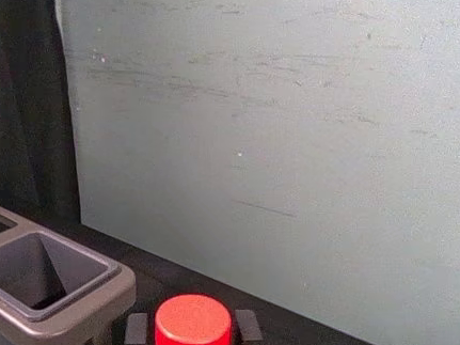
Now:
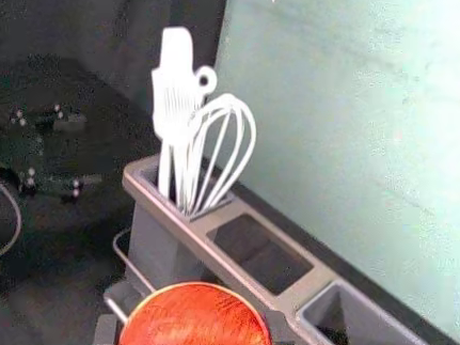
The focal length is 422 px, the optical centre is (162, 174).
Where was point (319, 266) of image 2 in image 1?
[25, 223]
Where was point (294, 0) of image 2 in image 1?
[119, 57]
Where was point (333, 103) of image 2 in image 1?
[179, 138]
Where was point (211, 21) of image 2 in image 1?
[56, 94]
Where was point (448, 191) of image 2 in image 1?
[297, 188]
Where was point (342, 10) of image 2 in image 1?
[157, 53]
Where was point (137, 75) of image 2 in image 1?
out of view
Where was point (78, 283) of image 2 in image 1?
out of view
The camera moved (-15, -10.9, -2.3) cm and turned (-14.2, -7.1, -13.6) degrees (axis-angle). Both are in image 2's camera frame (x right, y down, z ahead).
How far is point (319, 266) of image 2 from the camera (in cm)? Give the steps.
Same point in image 1: (25, 223)
Lens distortion: small
With the camera's turn undone = (25, 223) rotated by (14.2, 7.1, 13.6) degrees = (84, 92)
Parallax in x = 84 - 319 = -235 px
Pixels from centre = 84 - 162 = -78 px
Depth = (focal length × move right - pixels from centre × move ahead) / parallax = (422 × (-15) - (-78) × (-2.3)) / (-235) = (-6330 - 179.4) / (-235) = -6509.4 / (-235) = 27.7 cm
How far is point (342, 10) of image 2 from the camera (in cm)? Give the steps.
Same point in image 1: (157, 53)
Lens distortion: small
With the camera's turn undone = (157, 53) rotated by (14.2, 7.1, 13.6) degrees = (257, -64)
Parallax in x = 257 - 342 = -85 px
Pixels from centre = 257 - 162 = 95 px
Depth = (focal length × move right - pixels from centre × move ahead) / parallax = (422 × (-15) - 95 × (-2.3)) / (-85) = (-6330 - (-218.5)) / (-85) = -6111.5 / (-85) = 71.9 cm
